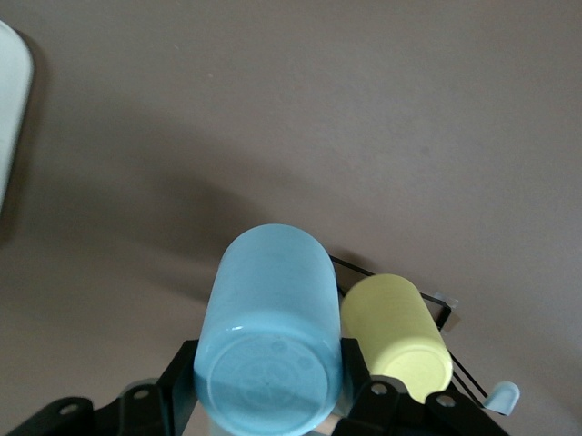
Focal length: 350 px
(1) Of the surface at <396, 45> and the light blue cup at <272, 318>, is the latter farther from the camera?
Solution: No.
(2) Of the surface at <412, 318> and the surface at <306, 68>, is the latter farther from the camera?
Solution: Yes.
(3) Of the surface at <545, 154> and the surface at <302, 290>, is the latter farther from the camera?
Solution: No.
(4) At what distance from the camera does the surface at <193, 57> appear? Answer in inches. Reply in plain English.
Solution: Roughly 13 inches.
